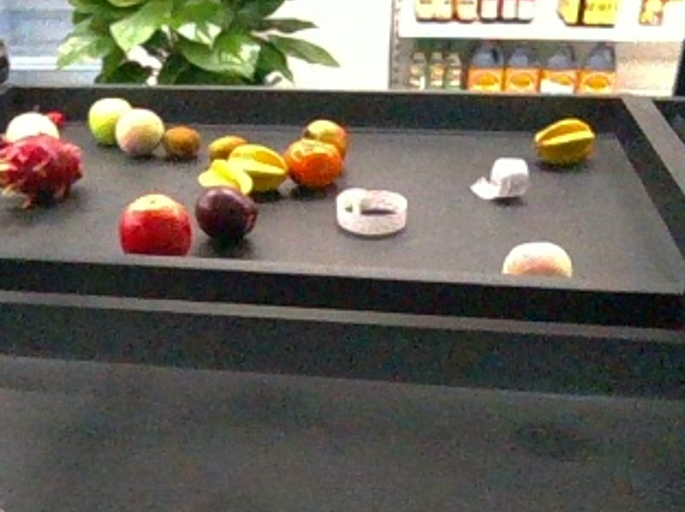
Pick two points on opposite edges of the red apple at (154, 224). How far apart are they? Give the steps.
Real span ≈ 8.7 cm
Edge pixels: (121, 224), (191, 224)
Apparent span = 191 − 121 = 70 px
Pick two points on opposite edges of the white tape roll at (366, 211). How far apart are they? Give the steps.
Real span ≈ 9.3 cm
Edge pixels: (338, 212), (405, 212)
Apparent span = 405 − 338 = 67 px
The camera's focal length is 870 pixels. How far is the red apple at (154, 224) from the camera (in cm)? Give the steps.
Depth = focal length × real span / apparent span = 870 × 8.7 / 70 = 108.1 cm
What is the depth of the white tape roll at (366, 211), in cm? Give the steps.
Depth = focal length × real span / apparent span = 870 × 9.3 / 67 = 120.8 cm
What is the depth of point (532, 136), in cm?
150.9
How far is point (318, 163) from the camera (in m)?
1.30
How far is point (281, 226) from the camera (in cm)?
120.5
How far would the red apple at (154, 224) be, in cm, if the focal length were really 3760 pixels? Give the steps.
Depth = focal length × real span / apparent span = 3760 × 8.7 / 70 = 467.3 cm
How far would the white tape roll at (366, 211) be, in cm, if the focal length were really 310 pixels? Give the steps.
Depth = focal length × real span / apparent span = 310 × 9.3 / 67 = 43.0 cm
